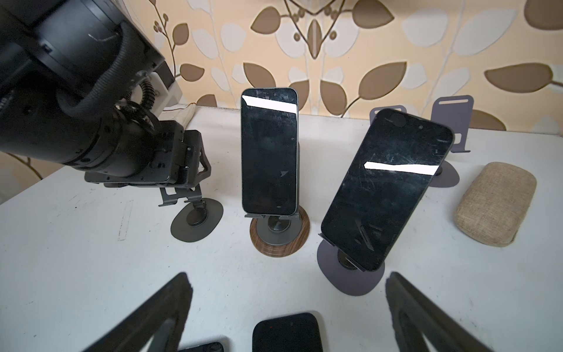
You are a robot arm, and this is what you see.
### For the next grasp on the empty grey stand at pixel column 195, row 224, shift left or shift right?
Easy: left.

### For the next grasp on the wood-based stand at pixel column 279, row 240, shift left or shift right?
Easy: left.

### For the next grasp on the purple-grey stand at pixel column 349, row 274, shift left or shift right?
Easy: right.

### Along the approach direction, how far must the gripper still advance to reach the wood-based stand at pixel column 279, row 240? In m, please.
0.152 m or so.

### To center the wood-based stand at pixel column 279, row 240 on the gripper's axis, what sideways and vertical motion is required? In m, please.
Aligning the claw with the wood-based stand at pixel column 279, row 240 in the gripper's own frame takes 0.011 m left and 0.122 m down.

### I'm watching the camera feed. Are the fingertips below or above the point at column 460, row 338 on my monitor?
The fingertips appear above the point at column 460, row 338 in the camera image.

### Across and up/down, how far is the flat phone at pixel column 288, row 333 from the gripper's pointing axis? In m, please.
In the gripper's own frame, pointing the fingers straight at the flat phone at pixel column 288, row 333 calls for a shift of 0.001 m right and 0.153 m down.

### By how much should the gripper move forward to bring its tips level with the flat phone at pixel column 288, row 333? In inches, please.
Around 2.2 in forward.

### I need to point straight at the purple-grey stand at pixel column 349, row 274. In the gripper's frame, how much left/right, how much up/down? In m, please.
The gripper should go 0.080 m right and 0.133 m down.

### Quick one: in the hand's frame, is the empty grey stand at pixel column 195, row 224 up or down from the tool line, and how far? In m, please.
The TCP, moving up or down in the gripper's own frame to center on the empty grey stand at pixel column 195, row 224, needs to go 0.132 m down.

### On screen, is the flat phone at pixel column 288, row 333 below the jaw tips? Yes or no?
Yes.

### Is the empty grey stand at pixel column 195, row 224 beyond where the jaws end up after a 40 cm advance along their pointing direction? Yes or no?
No.

